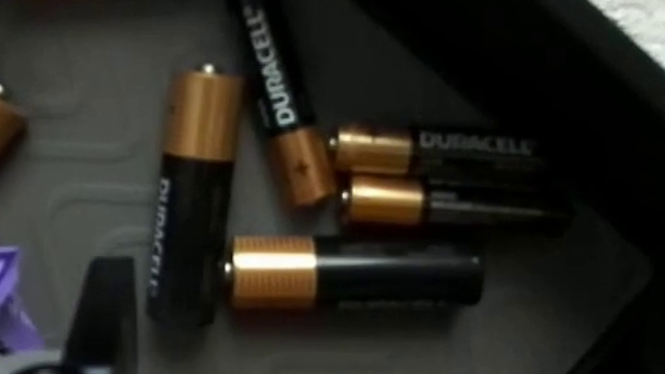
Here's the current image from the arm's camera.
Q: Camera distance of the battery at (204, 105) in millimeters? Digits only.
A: 174
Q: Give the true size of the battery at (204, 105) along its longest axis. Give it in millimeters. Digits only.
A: 49
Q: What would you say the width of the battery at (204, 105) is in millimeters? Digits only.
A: 13
